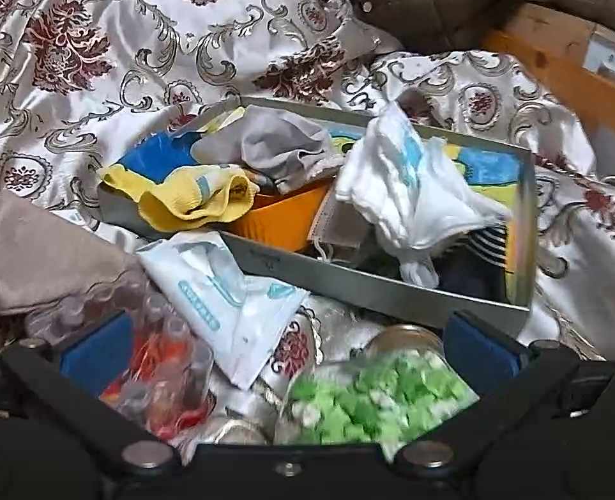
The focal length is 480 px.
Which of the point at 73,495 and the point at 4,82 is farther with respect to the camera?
the point at 4,82

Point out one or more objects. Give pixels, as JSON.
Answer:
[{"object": "jar", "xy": [377, 398]}]

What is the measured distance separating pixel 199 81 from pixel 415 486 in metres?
0.679

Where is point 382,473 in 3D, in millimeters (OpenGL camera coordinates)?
(10, -29, -57)

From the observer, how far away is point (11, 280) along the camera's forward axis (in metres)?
0.245

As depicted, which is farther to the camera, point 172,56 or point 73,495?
point 172,56

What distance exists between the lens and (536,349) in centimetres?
9.1

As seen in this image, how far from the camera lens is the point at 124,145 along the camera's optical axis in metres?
0.532

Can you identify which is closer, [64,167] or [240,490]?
[240,490]

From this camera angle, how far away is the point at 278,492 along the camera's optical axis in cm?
5.4

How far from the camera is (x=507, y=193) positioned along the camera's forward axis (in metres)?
0.458

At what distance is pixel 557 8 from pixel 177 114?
0.682m

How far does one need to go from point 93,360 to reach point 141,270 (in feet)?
0.641

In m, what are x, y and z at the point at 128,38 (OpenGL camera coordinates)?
(-0.270, 0.316, -0.631)

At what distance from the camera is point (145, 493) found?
2.03 inches

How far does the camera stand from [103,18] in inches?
24.70

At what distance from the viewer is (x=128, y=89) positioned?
60.5 cm

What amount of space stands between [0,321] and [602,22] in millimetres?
975
